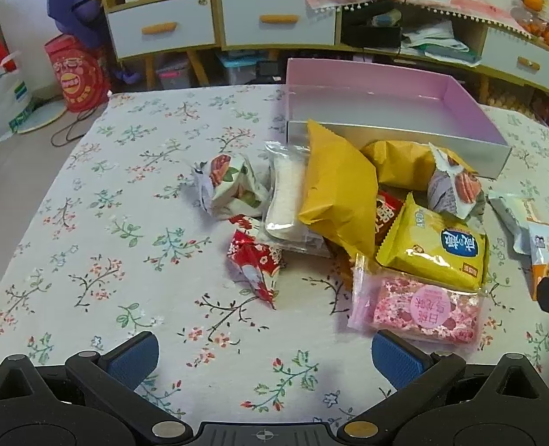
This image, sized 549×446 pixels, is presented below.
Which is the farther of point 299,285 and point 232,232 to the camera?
point 232,232

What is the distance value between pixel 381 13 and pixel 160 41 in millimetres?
732

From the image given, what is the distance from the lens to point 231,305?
227mm

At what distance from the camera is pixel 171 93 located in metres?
0.465

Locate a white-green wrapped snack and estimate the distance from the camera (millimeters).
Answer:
(227,185), 245 millimeters

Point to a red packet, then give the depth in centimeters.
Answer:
[254, 259], 21.3 centimeters

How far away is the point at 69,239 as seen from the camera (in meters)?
0.274

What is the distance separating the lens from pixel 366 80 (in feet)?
1.447

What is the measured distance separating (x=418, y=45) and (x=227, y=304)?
1118mm

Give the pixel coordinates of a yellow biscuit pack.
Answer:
[437,245]

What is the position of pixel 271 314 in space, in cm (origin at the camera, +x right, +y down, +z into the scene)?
(-0.2, 6.3, 22.1)

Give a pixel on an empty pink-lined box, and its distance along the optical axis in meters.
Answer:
(397,95), 0.447 meters

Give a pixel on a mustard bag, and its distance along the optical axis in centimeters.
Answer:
(341, 188), 21.2 centimeters

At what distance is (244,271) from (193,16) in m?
1.013

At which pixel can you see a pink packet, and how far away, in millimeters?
(420, 312), 185 millimeters

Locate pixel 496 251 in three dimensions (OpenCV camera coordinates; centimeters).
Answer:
(20.2, 2.1, 24.9)

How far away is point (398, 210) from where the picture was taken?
248 millimetres

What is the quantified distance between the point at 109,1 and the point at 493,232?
1.242 m

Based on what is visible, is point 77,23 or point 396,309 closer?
point 396,309

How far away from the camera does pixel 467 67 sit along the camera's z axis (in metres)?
0.945

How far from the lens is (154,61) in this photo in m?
1.064

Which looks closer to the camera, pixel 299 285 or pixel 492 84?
pixel 299 285

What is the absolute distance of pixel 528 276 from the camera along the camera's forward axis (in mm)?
229
